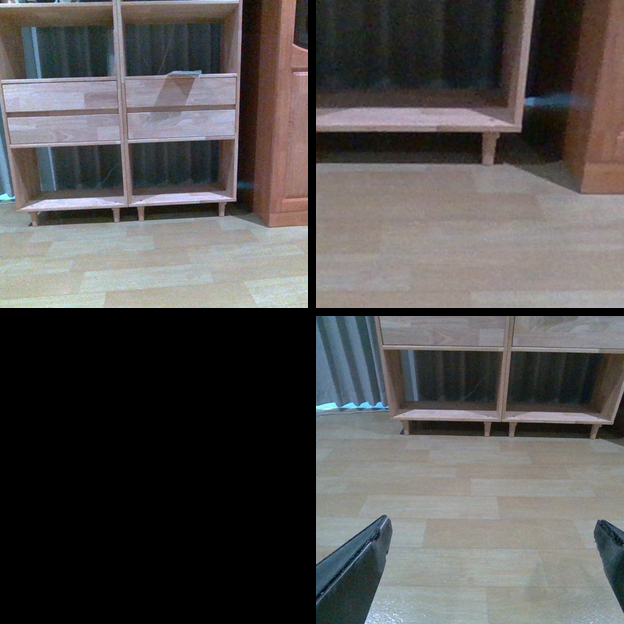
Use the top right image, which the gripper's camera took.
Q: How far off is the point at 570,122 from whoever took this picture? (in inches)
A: I'd estimate 54.9 inches.
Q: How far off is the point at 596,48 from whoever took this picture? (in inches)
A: I'd estimate 49.4 inches.
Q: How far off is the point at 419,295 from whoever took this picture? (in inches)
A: I'd estimate 37.6 inches.
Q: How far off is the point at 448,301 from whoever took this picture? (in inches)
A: I'd estimate 37.2 inches.
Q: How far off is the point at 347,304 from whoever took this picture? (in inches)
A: I'd estimate 35.9 inches.
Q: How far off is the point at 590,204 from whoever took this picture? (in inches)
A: I'd estimate 51.3 inches.
